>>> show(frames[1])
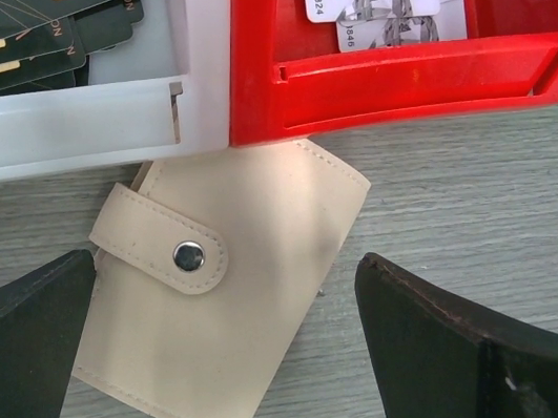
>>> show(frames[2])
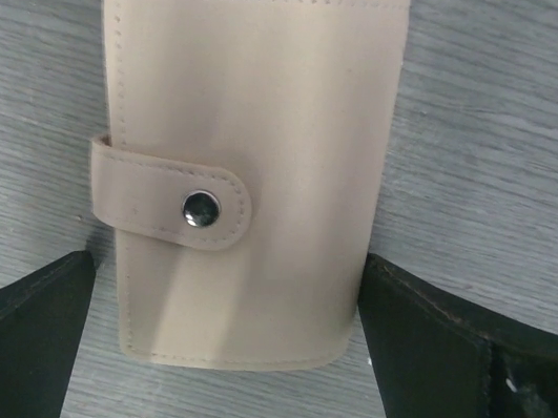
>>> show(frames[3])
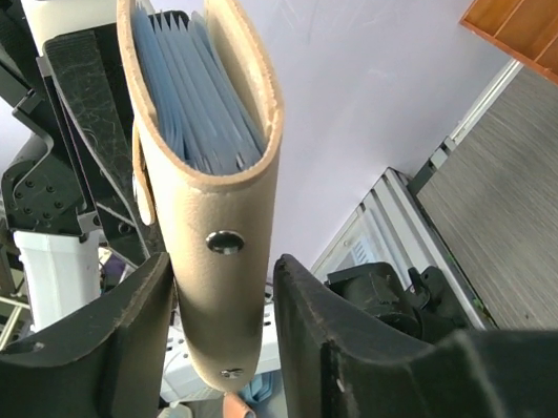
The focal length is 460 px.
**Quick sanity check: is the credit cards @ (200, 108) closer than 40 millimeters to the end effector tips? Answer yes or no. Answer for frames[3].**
No.

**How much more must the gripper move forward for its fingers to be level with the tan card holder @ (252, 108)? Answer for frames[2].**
~6 millimeters.

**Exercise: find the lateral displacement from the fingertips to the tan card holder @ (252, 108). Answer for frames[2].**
Right by 8 millimeters.

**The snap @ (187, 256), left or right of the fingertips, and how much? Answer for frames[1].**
Left by 10 millimeters.

